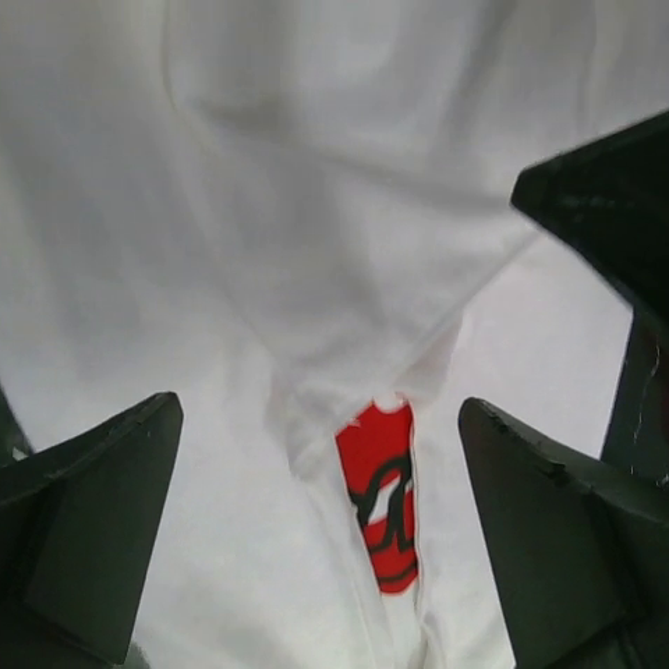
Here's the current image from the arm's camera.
the white cloth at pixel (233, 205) forward distance from tips along the approach axis: 6.5 centimeters.
required lateral move for the white cloth: Left.
